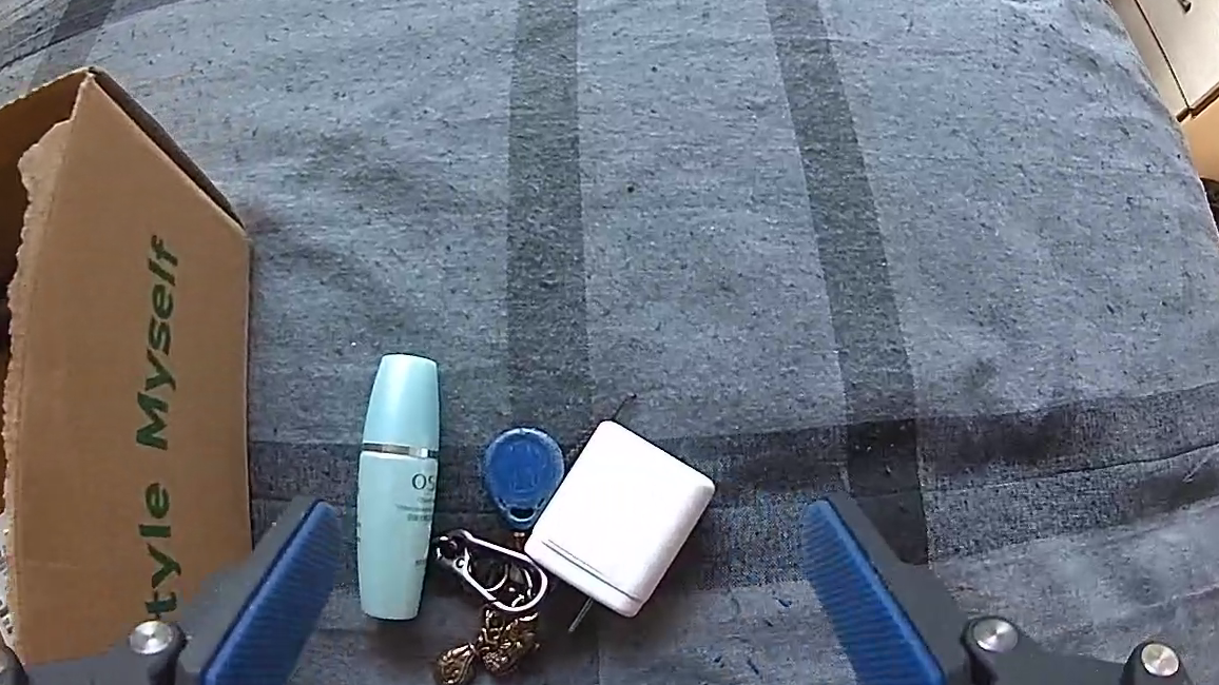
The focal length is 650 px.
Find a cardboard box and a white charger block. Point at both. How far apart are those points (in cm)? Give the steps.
Cardboard box: pixel (93, 422), depth ≈ 13.0 cm
White charger block: pixel (615, 526), depth ≈ 18.7 cm
Gap in the image plane ≈ 13.9 cm
Depth gap = 18.7 − 13.0 = 5.7 cm
Straight-line distance = √(gap in the image plane² + depth gap²) = √(13.9² + 5.7²) = 15.0 cm
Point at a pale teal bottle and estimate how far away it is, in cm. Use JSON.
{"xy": [404, 412], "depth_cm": 20.0}
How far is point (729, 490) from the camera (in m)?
0.208
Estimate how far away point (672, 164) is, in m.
0.242
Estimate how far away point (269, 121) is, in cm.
25.5
